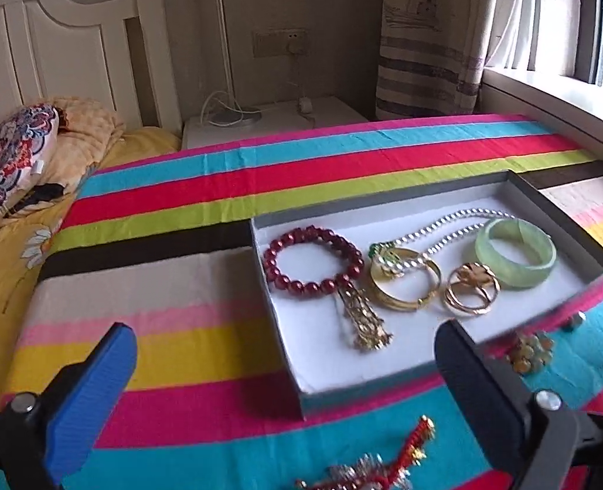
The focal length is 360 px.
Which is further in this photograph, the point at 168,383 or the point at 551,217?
the point at 551,217

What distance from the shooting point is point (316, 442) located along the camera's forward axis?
0.184m

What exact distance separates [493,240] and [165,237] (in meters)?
0.316

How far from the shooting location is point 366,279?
0.278 meters

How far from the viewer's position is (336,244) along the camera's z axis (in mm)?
307

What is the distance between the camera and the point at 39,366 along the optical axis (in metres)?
0.216

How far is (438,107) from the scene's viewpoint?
869mm

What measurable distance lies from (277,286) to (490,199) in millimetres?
256

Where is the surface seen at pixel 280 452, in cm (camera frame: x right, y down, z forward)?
(-1.0, 11.8, 18.0)

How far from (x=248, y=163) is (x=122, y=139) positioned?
2.273 ft

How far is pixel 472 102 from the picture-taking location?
2.334 feet

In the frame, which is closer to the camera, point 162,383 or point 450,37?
point 162,383

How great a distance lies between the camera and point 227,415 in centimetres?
19.9

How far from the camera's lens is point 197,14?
2.934 feet

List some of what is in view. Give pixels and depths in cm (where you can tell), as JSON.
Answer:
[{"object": "white tray", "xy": [329, 367], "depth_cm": 22.2}, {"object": "red bead bracelet", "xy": [311, 262]}]

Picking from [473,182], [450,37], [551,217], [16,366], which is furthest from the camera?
[450,37]

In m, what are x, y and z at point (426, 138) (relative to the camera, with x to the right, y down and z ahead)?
(0.191, -0.159, 0.508)

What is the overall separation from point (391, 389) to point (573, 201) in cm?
36.0
